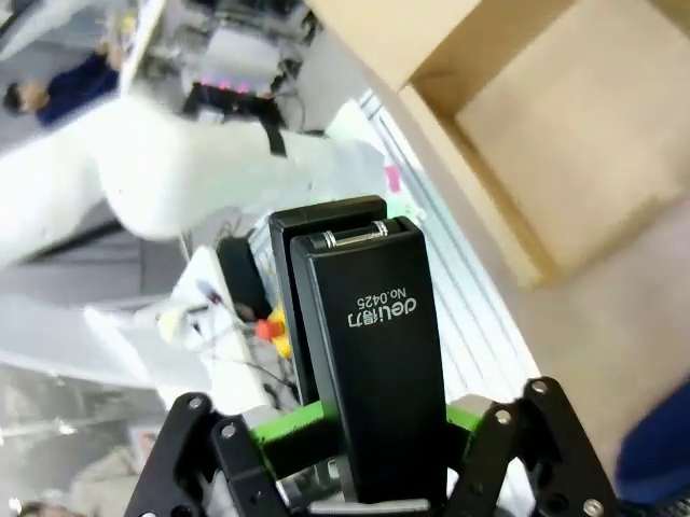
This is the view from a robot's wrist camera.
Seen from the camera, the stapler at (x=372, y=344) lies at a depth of 9.6cm.
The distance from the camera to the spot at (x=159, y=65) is 178.8cm.
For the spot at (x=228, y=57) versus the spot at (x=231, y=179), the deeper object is the spot at (x=228, y=57).
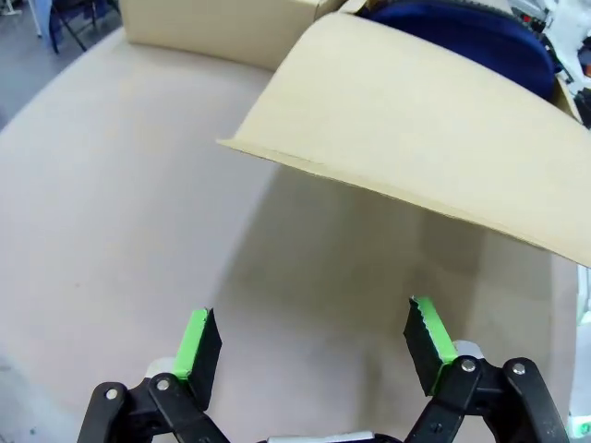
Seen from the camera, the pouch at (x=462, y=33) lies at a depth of 25.8cm.
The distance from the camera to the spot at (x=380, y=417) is 17.6cm.
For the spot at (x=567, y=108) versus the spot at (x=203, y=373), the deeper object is the spot at (x=567, y=108).
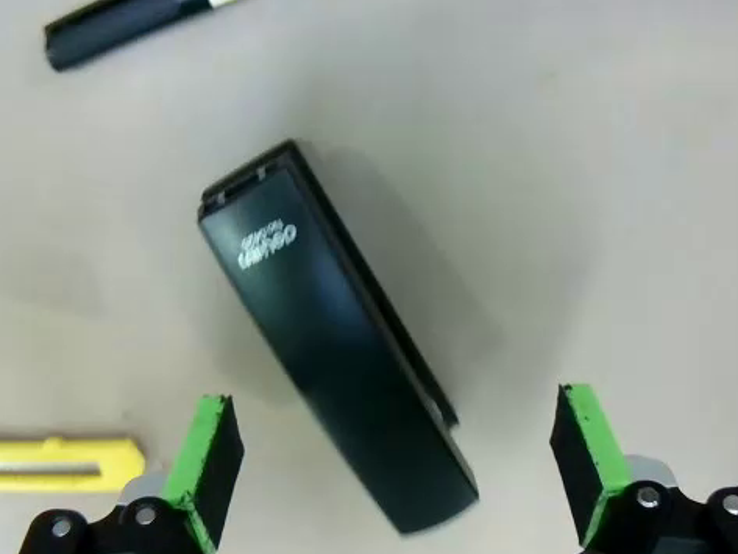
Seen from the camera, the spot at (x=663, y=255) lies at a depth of 19.4cm.
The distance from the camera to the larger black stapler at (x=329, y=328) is 14.2cm.
